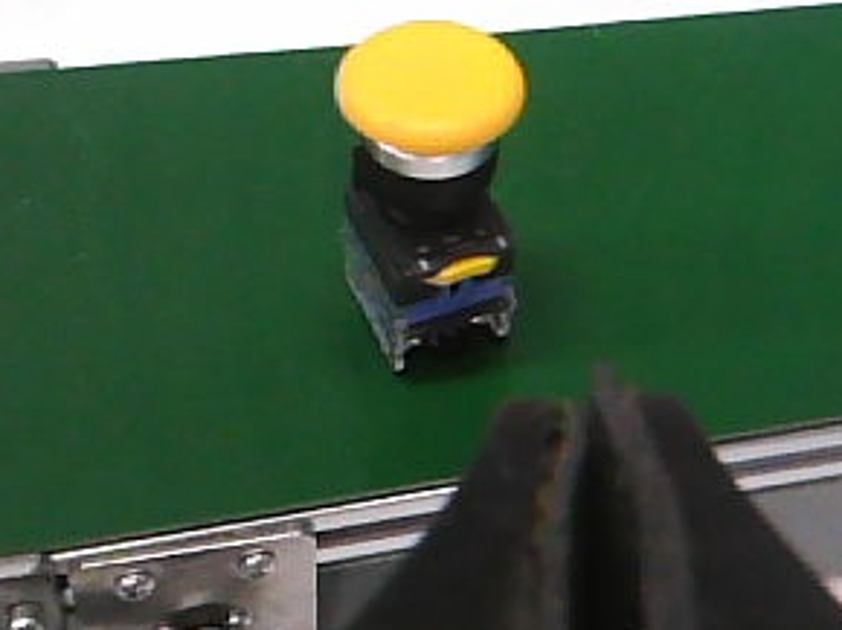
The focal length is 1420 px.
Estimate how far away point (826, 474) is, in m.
0.336
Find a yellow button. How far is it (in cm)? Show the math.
Pixel: (434, 85)
Endpoints: (335, 88), (524, 88)
Apparent span = 524 - 335 = 189 px
True span ≈ 3.9 cm
Distance from the camera = focal length * true span / apparent span = 1420 * 3.9 / 189 = 29.3 cm
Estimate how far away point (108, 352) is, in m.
0.324
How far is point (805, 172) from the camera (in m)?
0.385
